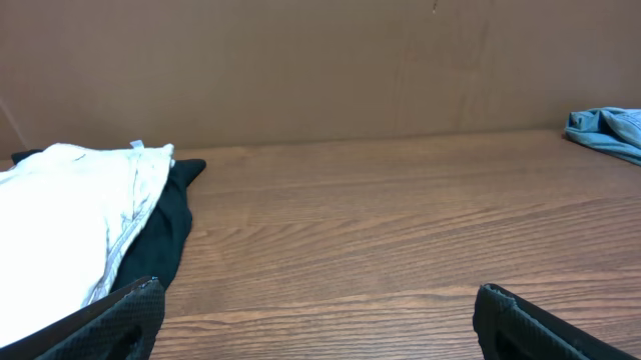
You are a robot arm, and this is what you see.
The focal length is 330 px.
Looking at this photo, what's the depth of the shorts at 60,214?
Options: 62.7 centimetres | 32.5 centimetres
32.5 centimetres

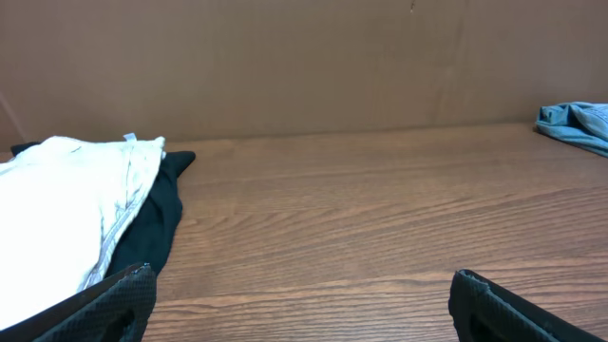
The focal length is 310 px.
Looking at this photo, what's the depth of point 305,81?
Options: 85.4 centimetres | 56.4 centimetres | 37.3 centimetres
56.4 centimetres

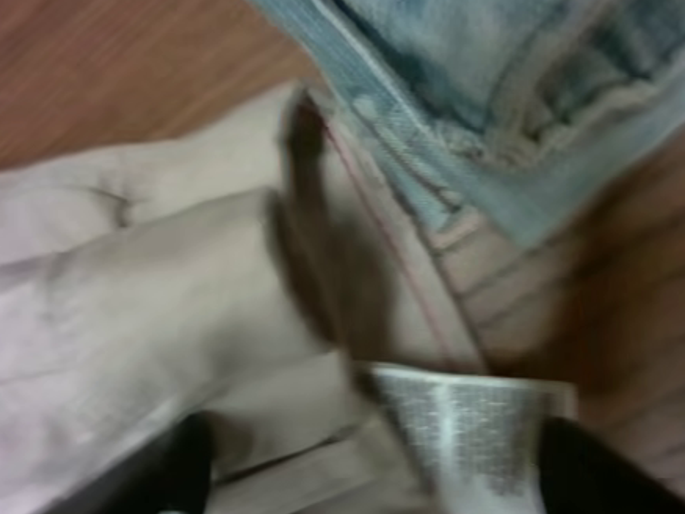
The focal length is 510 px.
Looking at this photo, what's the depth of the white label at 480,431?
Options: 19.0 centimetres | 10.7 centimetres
10.7 centimetres

